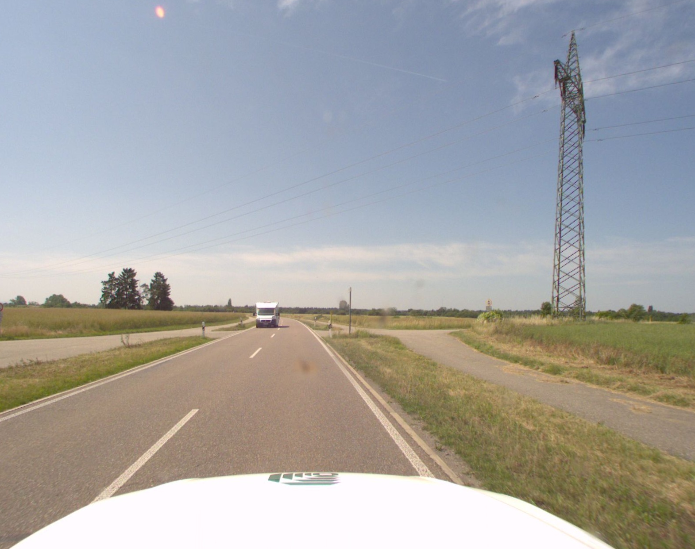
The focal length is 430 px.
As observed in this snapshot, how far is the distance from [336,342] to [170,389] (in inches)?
529

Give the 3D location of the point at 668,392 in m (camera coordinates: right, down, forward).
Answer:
(6.06, 2.26, 8.85)

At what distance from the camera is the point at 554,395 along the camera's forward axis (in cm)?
874

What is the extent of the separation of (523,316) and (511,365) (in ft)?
76.4

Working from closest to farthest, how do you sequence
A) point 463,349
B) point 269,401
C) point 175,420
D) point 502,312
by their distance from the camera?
point 175,420
point 269,401
point 463,349
point 502,312

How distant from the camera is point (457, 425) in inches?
224

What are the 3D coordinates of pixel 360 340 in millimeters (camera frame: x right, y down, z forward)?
(563, 3473, 22477)

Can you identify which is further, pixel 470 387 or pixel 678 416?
pixel 470 387

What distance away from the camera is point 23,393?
7.21 m

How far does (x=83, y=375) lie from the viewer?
31.3 ft

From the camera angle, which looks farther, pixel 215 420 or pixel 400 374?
pixel 400 374

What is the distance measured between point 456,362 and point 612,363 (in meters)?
4.31

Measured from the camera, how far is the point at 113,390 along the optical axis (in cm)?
796

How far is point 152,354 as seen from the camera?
47.8 feet

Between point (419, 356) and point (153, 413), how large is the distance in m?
10.5

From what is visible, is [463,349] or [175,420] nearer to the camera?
[175,420]

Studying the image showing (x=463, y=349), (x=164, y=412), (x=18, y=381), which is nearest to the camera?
(x=164, y=412)

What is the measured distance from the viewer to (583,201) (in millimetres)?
43255

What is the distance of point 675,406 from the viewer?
820 cm

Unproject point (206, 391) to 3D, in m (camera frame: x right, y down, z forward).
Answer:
(-2.74, 2.24, 7.91)

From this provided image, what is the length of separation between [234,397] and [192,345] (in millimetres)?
12753

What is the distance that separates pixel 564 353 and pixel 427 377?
8382 mm

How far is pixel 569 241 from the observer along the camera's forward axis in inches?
1689
